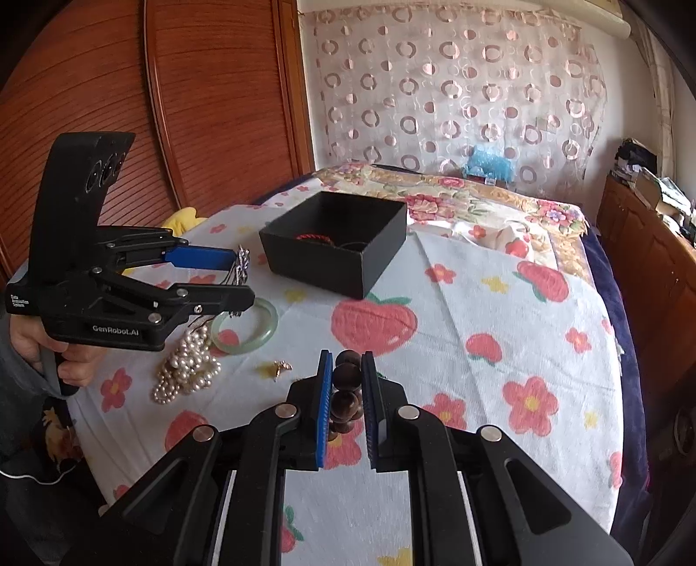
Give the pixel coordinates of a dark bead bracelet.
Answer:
(346, 375)

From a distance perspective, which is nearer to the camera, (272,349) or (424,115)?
(272,349)

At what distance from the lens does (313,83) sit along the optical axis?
5.766 feet

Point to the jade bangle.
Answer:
(248,331)

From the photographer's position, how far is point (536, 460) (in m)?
0.127

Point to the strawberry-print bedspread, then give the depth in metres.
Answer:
(479, 278), 0.278 metres

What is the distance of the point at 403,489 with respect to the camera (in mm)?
135

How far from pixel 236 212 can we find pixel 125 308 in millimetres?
438

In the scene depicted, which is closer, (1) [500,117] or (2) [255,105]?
(2) [255,105]

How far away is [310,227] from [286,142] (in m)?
1.133

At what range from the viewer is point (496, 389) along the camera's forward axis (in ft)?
0.587

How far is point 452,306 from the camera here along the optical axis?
0.251 metres

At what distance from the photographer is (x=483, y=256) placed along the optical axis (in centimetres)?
31.0

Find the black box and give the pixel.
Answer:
[335,243]

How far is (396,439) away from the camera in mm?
73

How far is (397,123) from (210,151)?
4.914 feet

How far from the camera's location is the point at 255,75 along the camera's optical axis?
86.1 cm

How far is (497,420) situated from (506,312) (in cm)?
11.9

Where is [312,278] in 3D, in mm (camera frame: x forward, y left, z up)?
(284, 36, 17)

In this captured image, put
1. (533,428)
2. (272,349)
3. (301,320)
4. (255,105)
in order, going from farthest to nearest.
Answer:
(255,105) → (301,320) → (272,349) → (533,428)

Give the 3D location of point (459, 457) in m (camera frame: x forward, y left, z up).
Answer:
(0.065, -0.034, -0.049)
